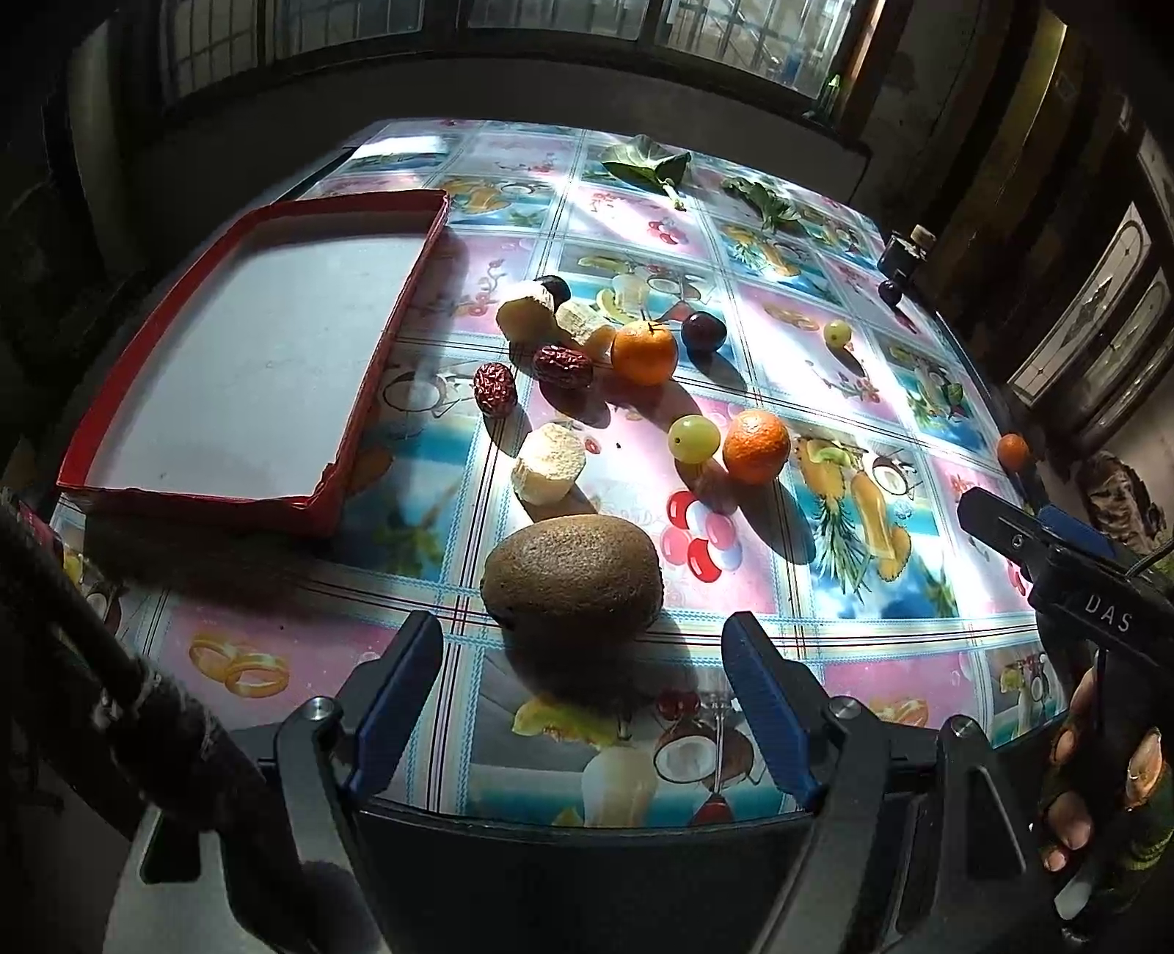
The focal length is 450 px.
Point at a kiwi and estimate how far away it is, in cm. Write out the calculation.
Pixel: (580, 577)
Endpoints: (483, 578), (661, 578)
Size in the image = 661 - 483 = 178 px
Physical size ≈ 5.8 cm
Distance from the camera = focal length × physical size / size in the image = 450 × 5.8 / 178 = 14.7 cm
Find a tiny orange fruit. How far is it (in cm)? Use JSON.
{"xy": [756, 448], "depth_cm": 18.8}
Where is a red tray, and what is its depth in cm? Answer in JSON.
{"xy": [230, 412], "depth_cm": 18.6}
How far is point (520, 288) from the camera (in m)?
0.23
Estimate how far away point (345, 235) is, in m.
0.28
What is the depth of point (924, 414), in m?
0.29
